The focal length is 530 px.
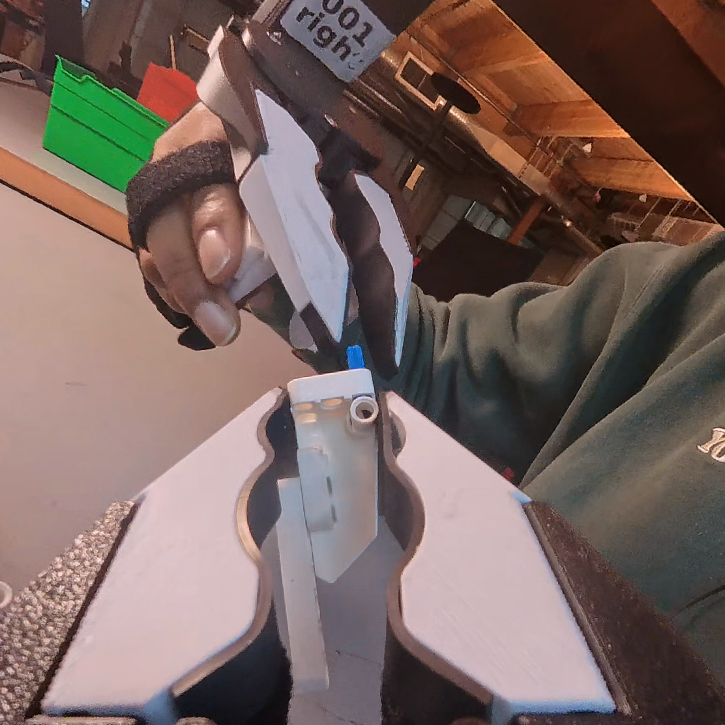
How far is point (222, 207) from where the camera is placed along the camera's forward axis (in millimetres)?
195

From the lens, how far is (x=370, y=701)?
219mm

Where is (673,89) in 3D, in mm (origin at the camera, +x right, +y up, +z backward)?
(2224, 1865, -4309)

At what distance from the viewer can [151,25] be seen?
5.598 m

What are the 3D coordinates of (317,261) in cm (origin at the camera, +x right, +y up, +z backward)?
(-1.4, 2.7, -16.1)

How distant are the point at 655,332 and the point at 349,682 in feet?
0.972

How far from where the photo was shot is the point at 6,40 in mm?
4114

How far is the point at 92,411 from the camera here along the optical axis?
0.306 meters

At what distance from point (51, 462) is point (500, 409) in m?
0.330

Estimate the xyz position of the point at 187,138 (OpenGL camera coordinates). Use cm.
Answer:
(-6.9, 8.2, -22.2)

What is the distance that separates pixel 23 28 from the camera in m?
4.136

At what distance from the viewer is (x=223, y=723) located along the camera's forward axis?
0.199 feet

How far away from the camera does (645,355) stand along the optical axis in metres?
0.366

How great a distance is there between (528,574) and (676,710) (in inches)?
0.97

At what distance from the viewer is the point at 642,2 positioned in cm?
393.5
